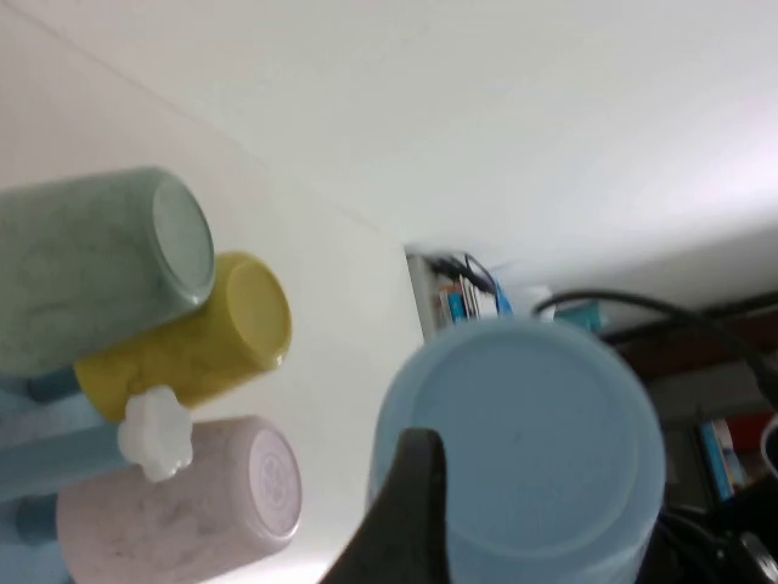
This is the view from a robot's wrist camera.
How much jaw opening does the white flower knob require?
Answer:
2.8 centimeters
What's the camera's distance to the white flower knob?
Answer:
26.0 centimeters
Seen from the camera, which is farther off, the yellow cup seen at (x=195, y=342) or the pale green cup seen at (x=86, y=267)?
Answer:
The yellow cup
